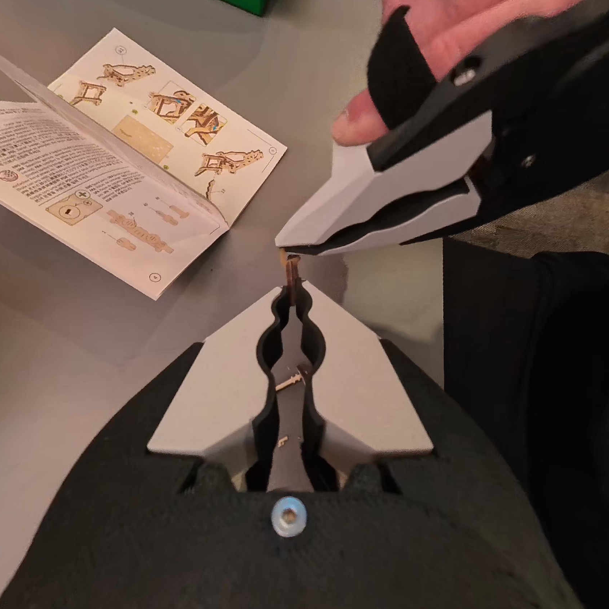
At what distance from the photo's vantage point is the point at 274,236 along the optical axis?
23.6 centimetres

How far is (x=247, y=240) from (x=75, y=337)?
0.451 ft

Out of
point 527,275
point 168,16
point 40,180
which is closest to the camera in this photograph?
point 40,180

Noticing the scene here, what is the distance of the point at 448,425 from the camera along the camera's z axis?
0.069 m

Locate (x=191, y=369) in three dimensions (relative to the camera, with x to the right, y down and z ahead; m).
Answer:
(-0.033, 0.019, 0.082)

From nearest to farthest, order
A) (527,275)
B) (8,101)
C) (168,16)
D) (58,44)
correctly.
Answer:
(8,101) < (58,44) < (168,16) < (527,275)

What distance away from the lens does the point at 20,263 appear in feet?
0.615

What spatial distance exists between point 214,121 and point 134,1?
0.121 metres

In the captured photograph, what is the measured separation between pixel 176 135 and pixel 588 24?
0.236 meters

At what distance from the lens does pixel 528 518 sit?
5.3 centimetres

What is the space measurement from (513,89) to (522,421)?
268 mm

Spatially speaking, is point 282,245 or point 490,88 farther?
point 282,245

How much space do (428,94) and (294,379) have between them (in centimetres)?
17.7

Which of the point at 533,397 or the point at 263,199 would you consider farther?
the point at 533,397

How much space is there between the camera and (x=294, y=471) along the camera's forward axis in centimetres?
20.7

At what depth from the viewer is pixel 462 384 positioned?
26.6 centimetres

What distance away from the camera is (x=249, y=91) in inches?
9.99

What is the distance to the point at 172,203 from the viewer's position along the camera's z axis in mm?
209

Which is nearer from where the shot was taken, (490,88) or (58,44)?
(490,88)

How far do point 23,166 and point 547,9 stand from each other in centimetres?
25.6

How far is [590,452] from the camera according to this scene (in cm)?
20.1

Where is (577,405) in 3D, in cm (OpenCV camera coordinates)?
(19.3, 7.2, 21.6)

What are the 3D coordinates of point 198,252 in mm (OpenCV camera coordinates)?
(-73, -35, 196)
